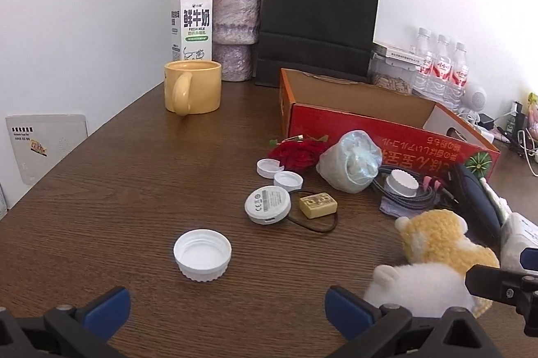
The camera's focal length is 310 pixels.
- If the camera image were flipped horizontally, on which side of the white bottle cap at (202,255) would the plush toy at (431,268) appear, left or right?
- left
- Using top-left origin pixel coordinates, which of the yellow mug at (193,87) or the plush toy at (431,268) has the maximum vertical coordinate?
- the plush toy
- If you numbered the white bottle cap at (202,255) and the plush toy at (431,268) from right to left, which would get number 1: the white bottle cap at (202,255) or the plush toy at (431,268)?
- the plush toy
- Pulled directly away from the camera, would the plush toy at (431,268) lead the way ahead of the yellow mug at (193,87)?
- no
